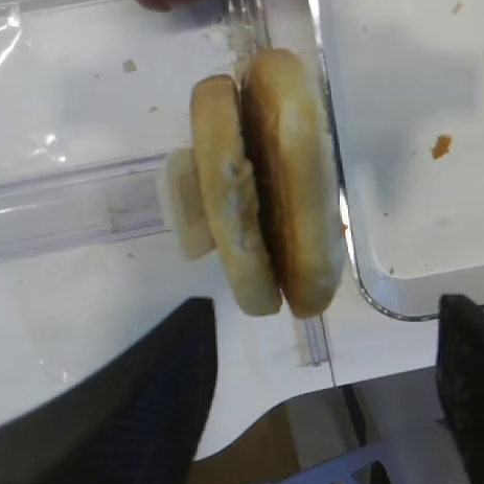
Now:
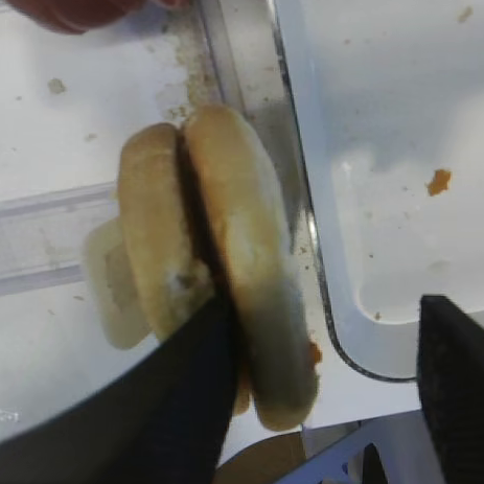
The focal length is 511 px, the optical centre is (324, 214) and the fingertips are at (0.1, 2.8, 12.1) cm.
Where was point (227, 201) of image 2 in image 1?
[282, 92]
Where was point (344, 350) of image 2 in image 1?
[365, 288]
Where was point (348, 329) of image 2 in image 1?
[368, 279]
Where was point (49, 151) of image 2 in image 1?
[118, 121]
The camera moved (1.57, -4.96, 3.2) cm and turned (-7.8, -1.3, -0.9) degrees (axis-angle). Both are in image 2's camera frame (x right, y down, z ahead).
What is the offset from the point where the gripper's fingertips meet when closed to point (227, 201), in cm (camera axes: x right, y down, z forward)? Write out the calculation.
Same point in image 1: (282, 92)
Lens distortion: small
With the camera's turn undone = (282, 92) rotated by (7.8, 1.3, 0.9) degrees = (295, 15)
Disparity in y = 15 − 201 = -186 px
Pixels from centre = 15 − 214 = -199 px
Depth = (focal length × move down − pixels from centre × move ahead) / disparity = (511 × (-4.96) − (-199) × 3.2) / (-186) = (-2534.56 − (-636.8)) / (-186) = -1897.76 / (-186) = 10.2 cm
Right of the camera = (x − centre x) × depth / focal length = (227 − 324) × 10.2 / 511 = -1.9 cm
Down from the camera = (y − centre y) × depth / focal length = (201 − 214) × 10.2 / 511 = -0.3 cm
Offset = (right, down, depth) − fingertips = (-1.9, -0.3, 10.2) − (0.1, 2.8, 12.1) = (-2.0, -3.1, -1.9) cm
Between the fingers? no
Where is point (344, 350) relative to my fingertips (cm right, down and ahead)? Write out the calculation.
Same point in image 1: (365, 288)
Lens distortion: small
With the camera's turn undone = (365, 288) rotated by (7.8, 1.3, 0.9) degrees = (376, 219)
Disparity in y = 219 − 350 = -131 px
Pixels from centre = 219 − 214 = 5 px
Depth = (focal length × move down − pixels from centre × move ahead) / disparity = (511 × (-4.96) − 5 × 3.2) / (-131) = (-2534.56 − 16) / (-131) = -2550.56 / (-131) = 19.5 cm
Right of the camera = (x − centre x) × depth / focal length = (344 − 324) × 19.5 / 511 = 0.8 cm
Down from the camera = (y − centre y) × depth / focal length = (350 − 214) × 19.5 / 511 = 5.2 cm
Offset = (right, down, depth) − fingertips = (0.8, 5.2, 19.5) − (0.1, 2.8, 12.1) = (0.7, 2.4, 7.4) cm
Between the fingers? no
